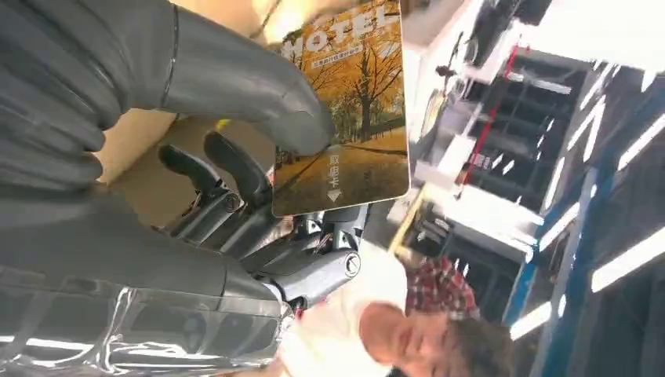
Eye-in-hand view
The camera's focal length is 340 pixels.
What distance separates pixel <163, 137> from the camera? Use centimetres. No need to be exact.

48 centimetres.

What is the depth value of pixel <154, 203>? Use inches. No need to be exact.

14 inches.

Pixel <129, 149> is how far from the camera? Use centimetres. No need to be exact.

45 centimetres.

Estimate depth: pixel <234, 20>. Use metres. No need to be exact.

0.52 metres.

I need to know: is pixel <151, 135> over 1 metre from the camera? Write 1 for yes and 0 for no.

0

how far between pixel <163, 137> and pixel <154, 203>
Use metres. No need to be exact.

0.16 metres.

